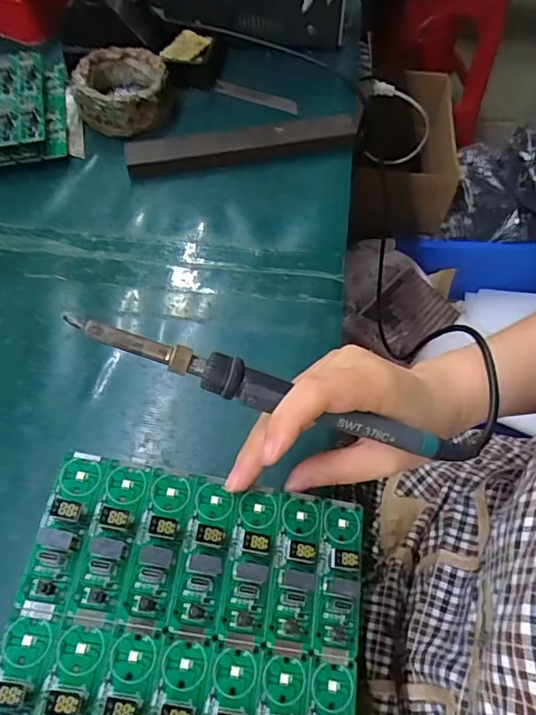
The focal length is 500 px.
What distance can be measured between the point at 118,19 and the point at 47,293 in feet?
0.918

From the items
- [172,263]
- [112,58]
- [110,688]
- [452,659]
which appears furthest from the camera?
[112,58]

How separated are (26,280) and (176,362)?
9.21 inches

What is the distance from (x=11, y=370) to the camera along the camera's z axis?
0.357 meters

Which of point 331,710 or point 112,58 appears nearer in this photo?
point 331,710

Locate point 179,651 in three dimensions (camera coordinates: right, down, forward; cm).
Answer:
(-3.8, 12.5, 21.4)

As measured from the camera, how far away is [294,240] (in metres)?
0.415

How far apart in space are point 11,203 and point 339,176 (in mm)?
282

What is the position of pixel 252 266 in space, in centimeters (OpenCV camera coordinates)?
(-1.2, -7.3, 40.4)

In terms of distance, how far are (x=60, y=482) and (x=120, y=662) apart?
8.1cm

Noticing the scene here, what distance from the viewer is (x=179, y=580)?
227 millimetres

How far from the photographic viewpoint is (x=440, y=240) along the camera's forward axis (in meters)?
1.044

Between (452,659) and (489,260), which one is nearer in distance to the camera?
(452,659)

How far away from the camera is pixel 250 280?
397 mm

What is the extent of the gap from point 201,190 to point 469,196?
2.647ft

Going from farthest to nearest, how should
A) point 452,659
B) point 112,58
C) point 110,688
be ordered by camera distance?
point 112,58
point 452,659
point 110,688

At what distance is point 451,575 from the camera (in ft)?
1.120

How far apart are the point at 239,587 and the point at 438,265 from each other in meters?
0.981

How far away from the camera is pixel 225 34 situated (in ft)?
1.675

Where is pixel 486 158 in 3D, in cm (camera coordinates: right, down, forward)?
(46.1, -41.8, 105.9)

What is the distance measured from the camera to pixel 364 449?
257 millimetres

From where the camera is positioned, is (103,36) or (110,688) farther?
(103,36)

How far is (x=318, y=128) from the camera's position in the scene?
1.496ft
